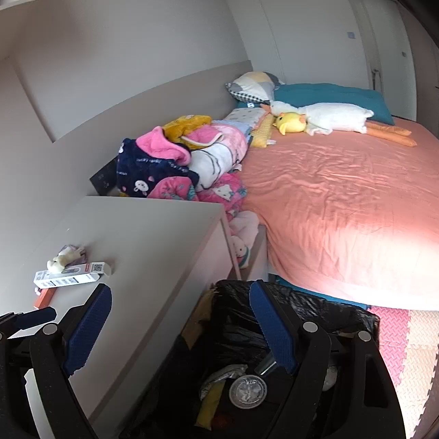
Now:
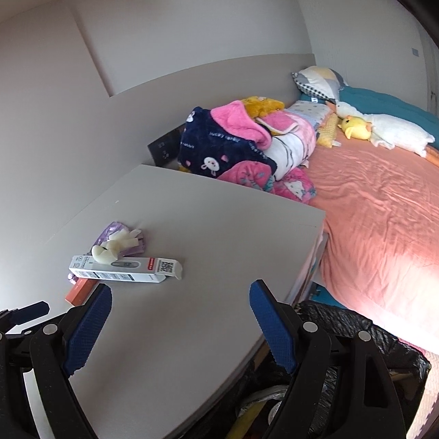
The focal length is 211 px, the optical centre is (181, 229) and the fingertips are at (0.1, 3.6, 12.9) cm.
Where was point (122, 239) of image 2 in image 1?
[68, 253]
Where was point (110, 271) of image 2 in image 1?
[61, 278]
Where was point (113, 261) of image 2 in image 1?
[62, 270]
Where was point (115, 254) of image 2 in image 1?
[63, 265]
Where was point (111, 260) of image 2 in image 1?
[61, 269]
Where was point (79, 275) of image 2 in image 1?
[41, 287]
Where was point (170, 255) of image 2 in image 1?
[102, 260]
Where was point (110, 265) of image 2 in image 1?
[61, 273]
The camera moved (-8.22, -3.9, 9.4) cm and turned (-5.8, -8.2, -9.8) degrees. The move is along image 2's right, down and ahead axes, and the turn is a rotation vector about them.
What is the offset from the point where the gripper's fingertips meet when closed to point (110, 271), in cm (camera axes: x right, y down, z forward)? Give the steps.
In image 1: (61, 278)
Lens distortion: significant, but it mostly cancels in the depth
Without the rotation = (61, 278) rotated by (5.8, 8.2, 9.8) degrees = (95, 237)
Shift in y = 237 − 271 = -34 px
Pixels from centre = 237 − 229 = 8 px
Depth = (focal length × move down − pixels from centre × move ahead) ÷ shift = (211 × (-3.9) − 8 × 9.4) ÷ (-34) = (-822.9 − 75.2) ÷ (-34) = -898.1 ÷ (-34) = 26.4 cm
Right of the camera ≈ -9.5 cm
Down from the camera ≈ 5.6 cm
Offset = (right, down, depth) − fingertips = (-9.5, 5.6, 26.4) − (0.1, 3.6, 12.9) = (-9.6, 2.0, 13.5) cm
Between the fingers? no
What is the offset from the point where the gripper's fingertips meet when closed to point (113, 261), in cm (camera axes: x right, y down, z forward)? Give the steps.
In image 1: (62, 270)
Lens distortion: too large to triangulate
Depth ≈ 26.9 cm
Right of the camera ≈ -9.2 cm
Down from the camera ≈ 4.2 cm
Offset = (right, down, depth) − fingertips = (-9.2, 4.2, 26.9) − (0.1, 3.6, 12.9) = (-9.3, 0.6, 14.0) cm
Between the fingers? no
